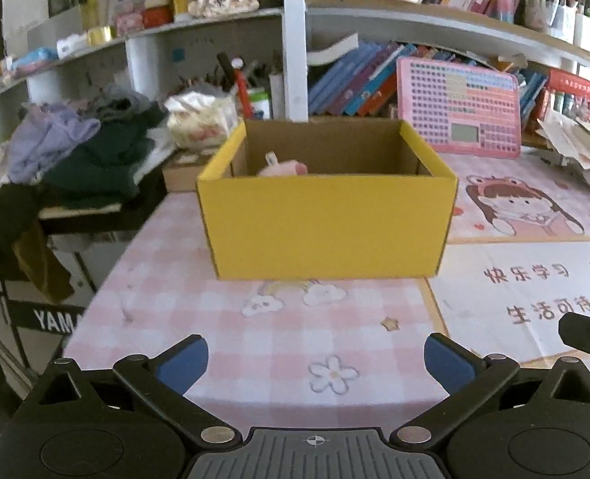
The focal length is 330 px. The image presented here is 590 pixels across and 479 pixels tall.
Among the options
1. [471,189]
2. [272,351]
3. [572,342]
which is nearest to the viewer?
[572,342]

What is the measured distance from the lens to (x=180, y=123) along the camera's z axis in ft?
1.81

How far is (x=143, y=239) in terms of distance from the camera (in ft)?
1.45

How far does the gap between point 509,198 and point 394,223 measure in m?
0.35

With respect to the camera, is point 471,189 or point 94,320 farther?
point 471,189

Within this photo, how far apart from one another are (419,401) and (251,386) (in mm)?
137

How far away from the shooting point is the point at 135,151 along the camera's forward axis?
0.56 m

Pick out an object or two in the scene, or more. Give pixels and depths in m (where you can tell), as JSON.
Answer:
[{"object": "pink plush toy", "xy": [283, 167]}, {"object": "pink checked table mat", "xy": [271, 328], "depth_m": 0.303}, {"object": "yellow box", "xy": [327, 220], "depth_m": 0.311}]

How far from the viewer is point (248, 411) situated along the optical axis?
23.3 centimetres

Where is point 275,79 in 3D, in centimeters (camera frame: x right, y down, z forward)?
(-5.1, -37.8, 72.5)

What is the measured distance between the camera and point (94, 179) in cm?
49.9

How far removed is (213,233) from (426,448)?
0.978 feet

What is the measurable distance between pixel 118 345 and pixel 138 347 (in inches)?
0.98

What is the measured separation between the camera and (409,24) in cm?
76.1

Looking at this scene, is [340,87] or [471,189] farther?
[340,87]

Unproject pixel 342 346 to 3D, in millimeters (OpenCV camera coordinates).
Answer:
(41, 94, 282)

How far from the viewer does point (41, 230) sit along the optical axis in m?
0.52

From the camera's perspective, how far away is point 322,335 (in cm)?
29.3
